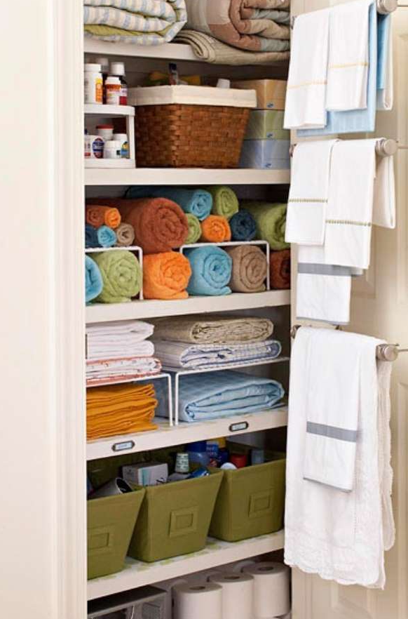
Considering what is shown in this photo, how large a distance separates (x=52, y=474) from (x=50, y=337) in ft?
0.86

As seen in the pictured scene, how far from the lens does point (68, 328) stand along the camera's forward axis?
6.74 ft

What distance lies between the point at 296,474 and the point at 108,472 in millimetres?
535

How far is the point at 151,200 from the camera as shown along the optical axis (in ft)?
8.47

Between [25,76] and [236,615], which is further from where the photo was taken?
[236,615]

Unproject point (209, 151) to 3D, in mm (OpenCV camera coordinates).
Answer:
(15, -388, 2659)

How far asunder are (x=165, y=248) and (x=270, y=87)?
548 millimetres

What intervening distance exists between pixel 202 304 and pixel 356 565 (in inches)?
28.1

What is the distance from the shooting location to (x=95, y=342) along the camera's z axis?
8.16 feet

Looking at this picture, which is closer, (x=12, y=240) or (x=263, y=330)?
(x=12, y=240)

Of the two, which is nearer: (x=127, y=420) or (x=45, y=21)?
(x=45, y=21)

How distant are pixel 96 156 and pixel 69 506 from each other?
33.2 inches

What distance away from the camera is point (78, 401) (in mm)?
2085

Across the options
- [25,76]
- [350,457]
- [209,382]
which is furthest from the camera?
[209,382]

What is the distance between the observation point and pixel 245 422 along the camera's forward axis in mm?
2744

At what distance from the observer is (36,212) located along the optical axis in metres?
2.01

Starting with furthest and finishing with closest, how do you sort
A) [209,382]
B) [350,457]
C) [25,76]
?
[209,382], [350,457], [25,76]

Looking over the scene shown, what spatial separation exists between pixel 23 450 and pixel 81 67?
73cm

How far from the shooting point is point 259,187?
3.15 metres

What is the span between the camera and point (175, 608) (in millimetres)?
2784

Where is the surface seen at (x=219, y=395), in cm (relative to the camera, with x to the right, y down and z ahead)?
(4, 22, 274)

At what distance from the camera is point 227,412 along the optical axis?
9.01 feet

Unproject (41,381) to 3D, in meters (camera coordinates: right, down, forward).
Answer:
(-0.31, 0.14, 2.05)
